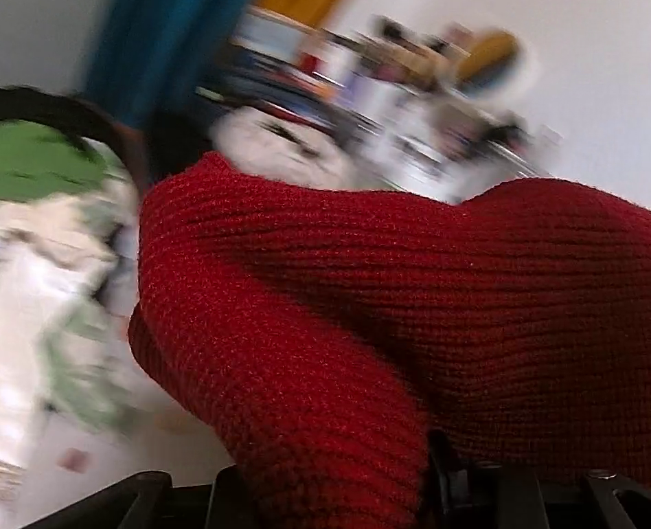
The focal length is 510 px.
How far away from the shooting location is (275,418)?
0.09 metres

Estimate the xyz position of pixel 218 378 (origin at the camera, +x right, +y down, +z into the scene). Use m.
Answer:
(-0.021, 0.022, 0.096)

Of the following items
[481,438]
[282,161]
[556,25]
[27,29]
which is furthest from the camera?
[27,29]

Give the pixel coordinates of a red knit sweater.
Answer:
(441,305)

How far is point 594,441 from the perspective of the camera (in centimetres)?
11.4

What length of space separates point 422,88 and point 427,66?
0.06 meters

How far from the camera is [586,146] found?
955mm

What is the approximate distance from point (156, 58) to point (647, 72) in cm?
98.7

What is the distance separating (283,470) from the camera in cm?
8.5

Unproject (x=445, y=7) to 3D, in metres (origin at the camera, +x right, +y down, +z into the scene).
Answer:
(0.300, -0.694, 1.222)

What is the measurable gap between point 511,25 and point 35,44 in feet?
6.78

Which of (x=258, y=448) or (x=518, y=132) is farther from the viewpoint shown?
(x=518, y=132)

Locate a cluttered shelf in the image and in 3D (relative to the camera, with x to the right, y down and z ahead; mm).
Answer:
(374,92), at (101, -378, 1078)

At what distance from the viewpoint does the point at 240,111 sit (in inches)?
37.31

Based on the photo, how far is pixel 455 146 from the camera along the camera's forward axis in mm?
955

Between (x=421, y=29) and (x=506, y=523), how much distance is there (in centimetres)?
136.0

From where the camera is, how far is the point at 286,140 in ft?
2.84

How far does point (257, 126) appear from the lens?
0.90m
